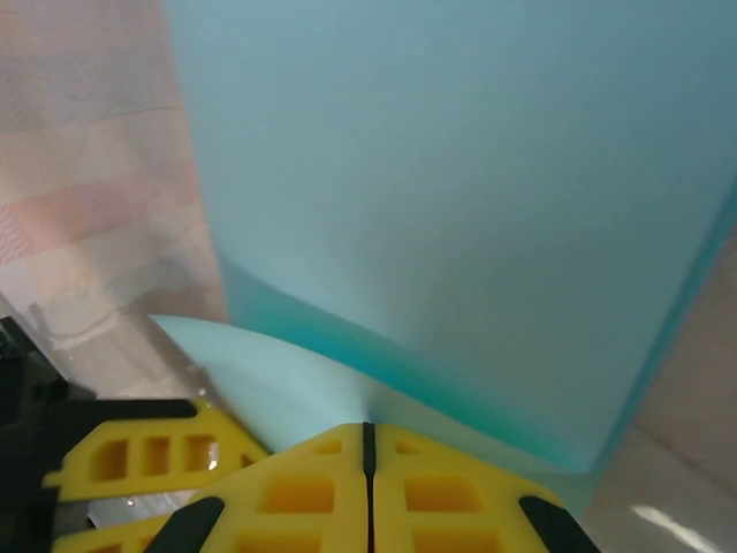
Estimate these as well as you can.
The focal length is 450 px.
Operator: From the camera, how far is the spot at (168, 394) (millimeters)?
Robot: About 210 mm.
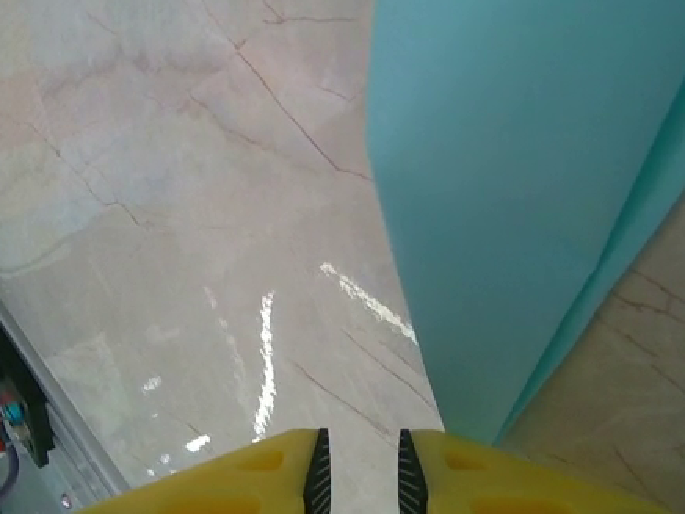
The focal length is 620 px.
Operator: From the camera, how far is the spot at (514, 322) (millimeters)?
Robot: About 84 mm.
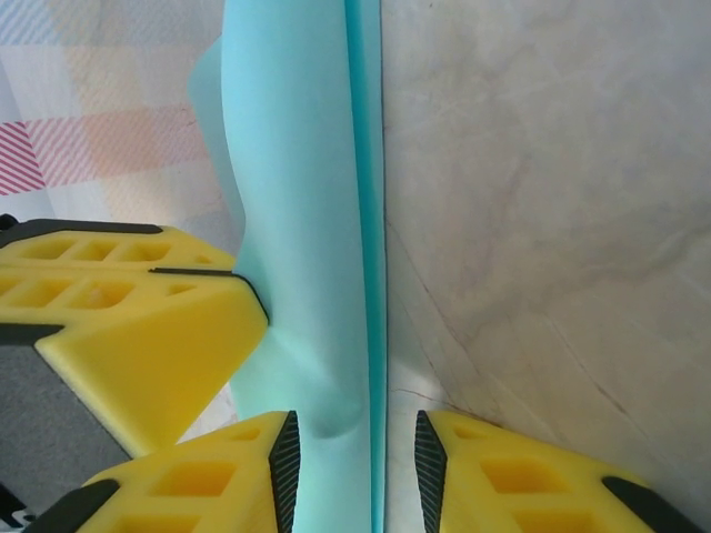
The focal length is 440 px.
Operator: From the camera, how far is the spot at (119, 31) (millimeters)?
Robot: About 169 mm.
